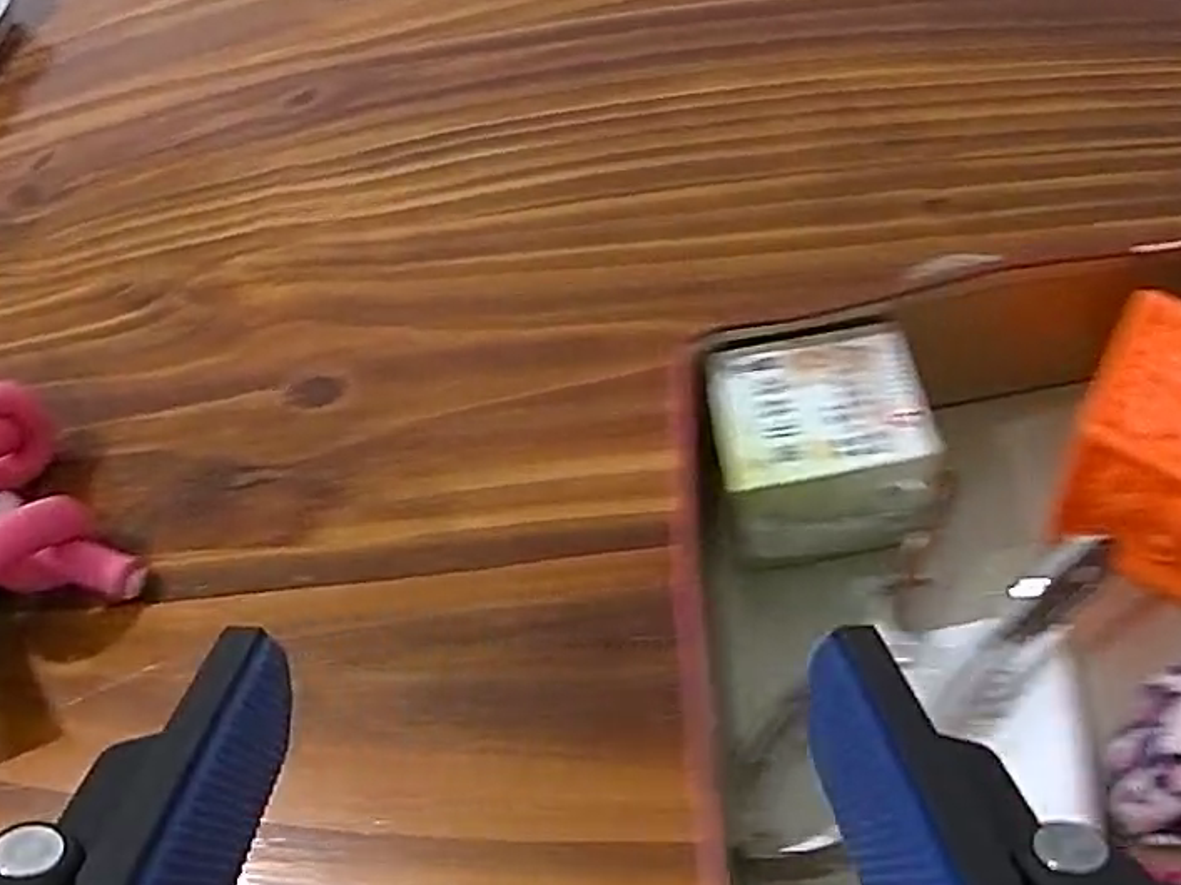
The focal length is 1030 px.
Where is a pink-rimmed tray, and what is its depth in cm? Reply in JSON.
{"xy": [709, 611], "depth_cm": 23.0}
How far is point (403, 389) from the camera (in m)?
0.353
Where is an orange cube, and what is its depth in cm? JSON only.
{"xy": [1176, 443], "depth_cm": 21.2}
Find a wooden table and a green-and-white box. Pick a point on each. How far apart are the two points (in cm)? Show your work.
Wooden table: at (500, 179), depth ~ 41.5 cm
Green-and-white box: at (816, 438), depth ~ 24.4 cm
Offset across the image ~ 12.8 cm
Depth offset = 41.5 - 24.4 = 17.1 cm
Total distance = sqrt(offset across the image**2 + depth offset**2) = sqrt(12.8**2 + 17.1**2) = 21.4 cm
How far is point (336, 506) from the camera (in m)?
0.328
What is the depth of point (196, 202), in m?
0.461
